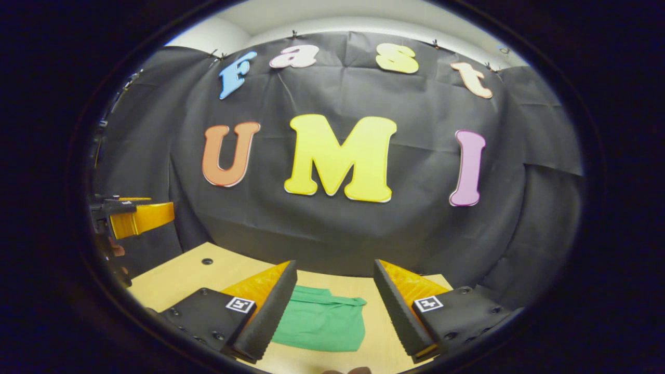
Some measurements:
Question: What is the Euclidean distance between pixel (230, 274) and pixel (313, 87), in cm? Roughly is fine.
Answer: 86 cm

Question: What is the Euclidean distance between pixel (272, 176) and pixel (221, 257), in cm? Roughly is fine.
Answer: 47 cm

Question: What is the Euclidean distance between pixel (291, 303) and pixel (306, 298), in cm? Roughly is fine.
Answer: 6 cm

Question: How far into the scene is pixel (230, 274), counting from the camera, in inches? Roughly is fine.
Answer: 18 in

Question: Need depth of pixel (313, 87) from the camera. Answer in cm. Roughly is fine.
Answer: 52 cm

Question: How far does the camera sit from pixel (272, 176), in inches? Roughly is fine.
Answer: 22 in

